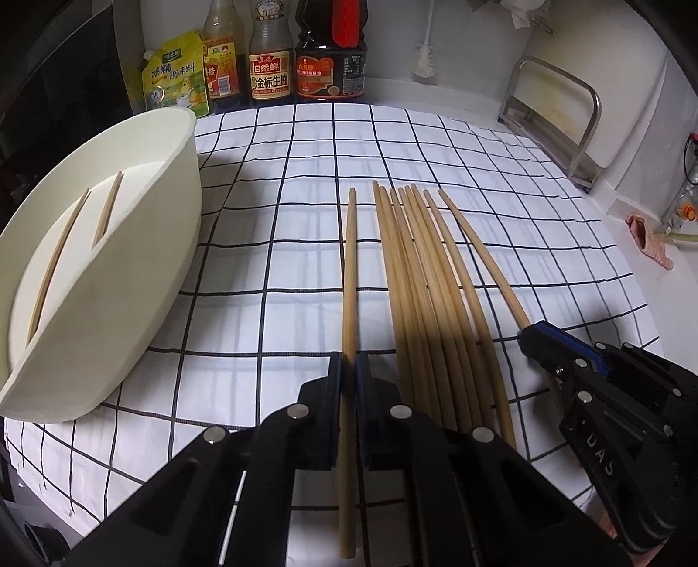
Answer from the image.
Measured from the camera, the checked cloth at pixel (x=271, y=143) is 248 mm away.
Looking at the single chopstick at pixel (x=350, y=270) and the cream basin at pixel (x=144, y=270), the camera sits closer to the cream basin.
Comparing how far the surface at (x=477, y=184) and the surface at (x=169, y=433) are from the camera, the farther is the surface at (x=477, y=184).
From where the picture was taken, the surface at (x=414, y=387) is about 123 mm away.
